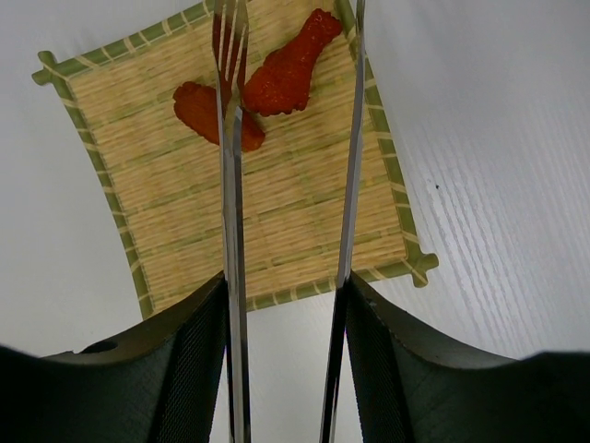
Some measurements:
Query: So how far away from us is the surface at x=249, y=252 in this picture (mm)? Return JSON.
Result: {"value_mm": 263}
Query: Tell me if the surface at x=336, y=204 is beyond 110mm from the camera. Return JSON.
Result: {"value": true}
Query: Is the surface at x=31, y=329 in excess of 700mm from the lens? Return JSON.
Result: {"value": false}
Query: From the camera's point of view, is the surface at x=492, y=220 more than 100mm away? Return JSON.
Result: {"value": true}
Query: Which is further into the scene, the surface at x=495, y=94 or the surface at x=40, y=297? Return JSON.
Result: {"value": "surface at x=40, y=297"}
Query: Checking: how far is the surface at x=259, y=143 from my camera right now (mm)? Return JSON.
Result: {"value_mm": 244}
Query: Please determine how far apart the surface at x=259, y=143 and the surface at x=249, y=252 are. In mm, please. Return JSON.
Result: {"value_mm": 78}
